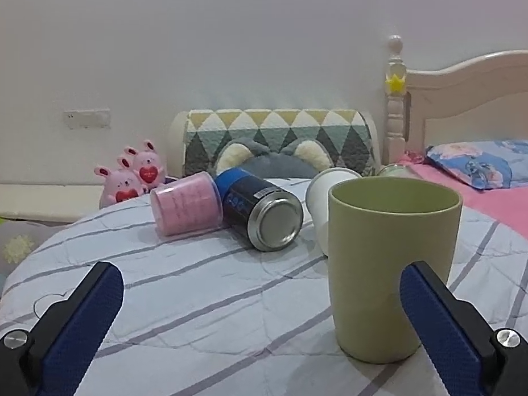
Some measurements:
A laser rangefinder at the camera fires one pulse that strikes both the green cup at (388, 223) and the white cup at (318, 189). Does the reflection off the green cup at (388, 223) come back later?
No.

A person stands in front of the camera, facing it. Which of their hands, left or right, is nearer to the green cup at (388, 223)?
Left.

